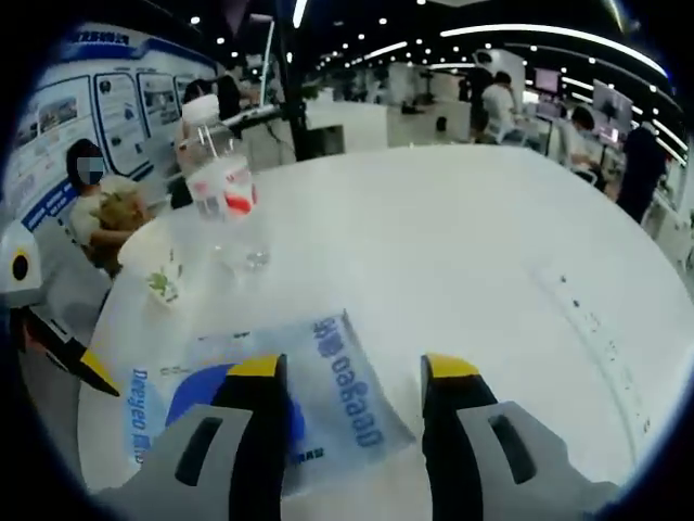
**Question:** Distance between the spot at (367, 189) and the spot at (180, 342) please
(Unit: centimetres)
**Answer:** approx 32.2 cm

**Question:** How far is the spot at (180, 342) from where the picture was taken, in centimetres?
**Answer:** About 15.8 cm.

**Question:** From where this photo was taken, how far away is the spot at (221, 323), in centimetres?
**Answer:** I'd estimate 17.6 cm.

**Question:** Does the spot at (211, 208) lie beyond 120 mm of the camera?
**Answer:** yes

